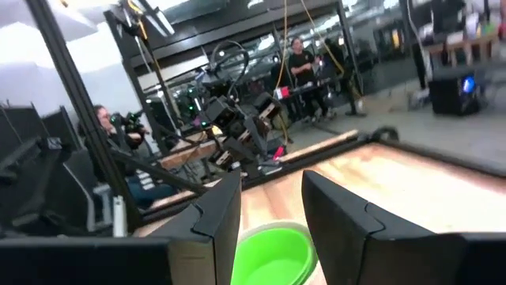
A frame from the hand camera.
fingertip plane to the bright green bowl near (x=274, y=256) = 18.4 centimeters.
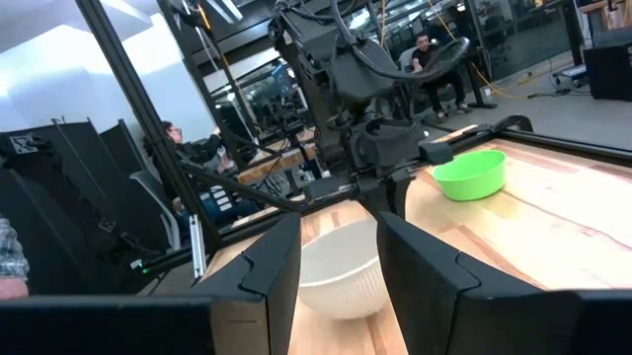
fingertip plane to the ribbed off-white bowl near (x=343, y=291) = 13.7 centimeters.
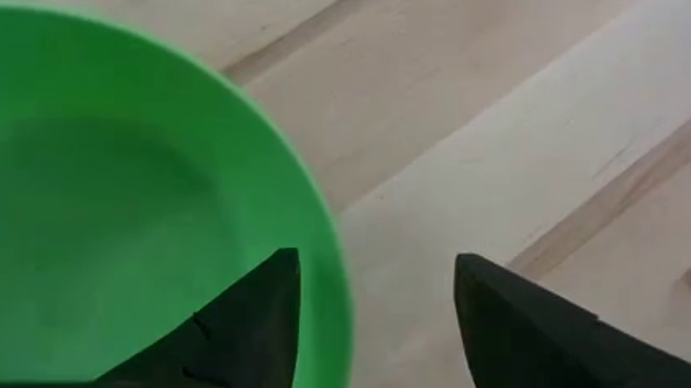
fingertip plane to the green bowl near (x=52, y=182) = 3.9 centimeters.
